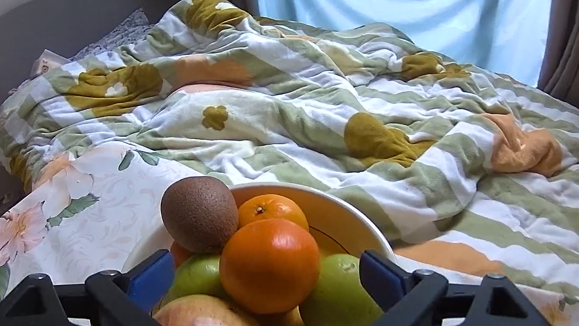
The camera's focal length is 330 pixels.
depth of the kiwi	8.1 in
the white bowl distance to camera	9.5 in
further back: the large orange or the rumpled striped quilt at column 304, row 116	The rumpled striped quilt
gripper opening for the large orange	2.1 in
